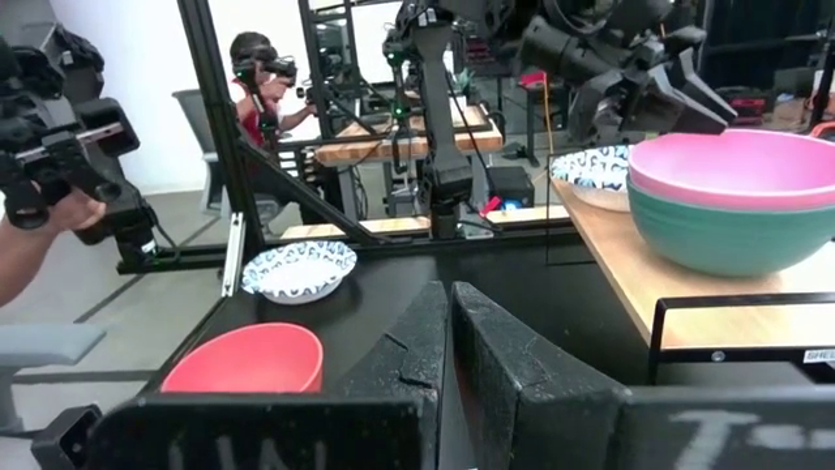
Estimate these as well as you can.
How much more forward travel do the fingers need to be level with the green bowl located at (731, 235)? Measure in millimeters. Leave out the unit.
166
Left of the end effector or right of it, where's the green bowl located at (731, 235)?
right
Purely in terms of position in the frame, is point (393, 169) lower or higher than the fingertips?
higher
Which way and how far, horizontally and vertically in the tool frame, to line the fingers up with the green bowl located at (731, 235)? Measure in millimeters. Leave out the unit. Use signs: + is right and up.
[201, -45]
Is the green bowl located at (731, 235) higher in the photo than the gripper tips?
yes
